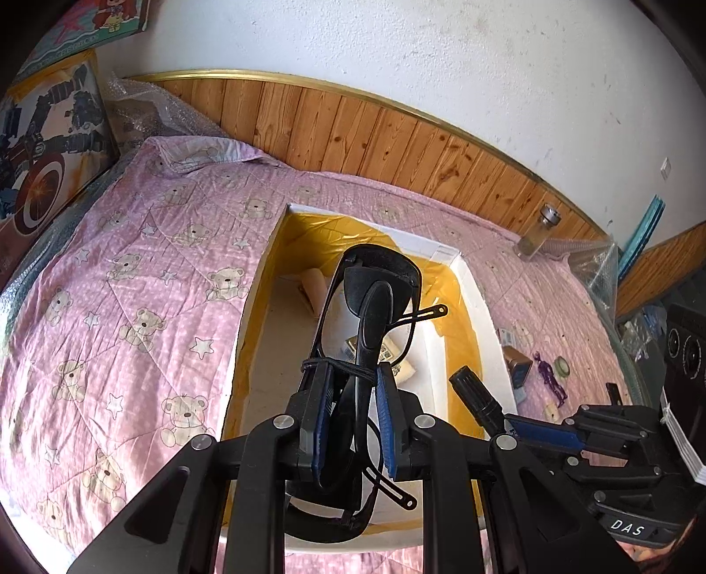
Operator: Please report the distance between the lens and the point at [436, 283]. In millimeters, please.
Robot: 363 millimeters.
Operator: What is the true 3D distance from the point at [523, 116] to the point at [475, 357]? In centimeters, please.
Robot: 65.6 centimeters.
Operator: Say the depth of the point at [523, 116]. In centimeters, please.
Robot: 47.9 centimeters.
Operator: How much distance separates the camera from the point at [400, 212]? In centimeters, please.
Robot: 60.5 centimeters.
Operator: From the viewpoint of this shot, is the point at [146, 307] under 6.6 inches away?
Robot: No.
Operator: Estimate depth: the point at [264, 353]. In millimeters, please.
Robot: 289 millimeters.
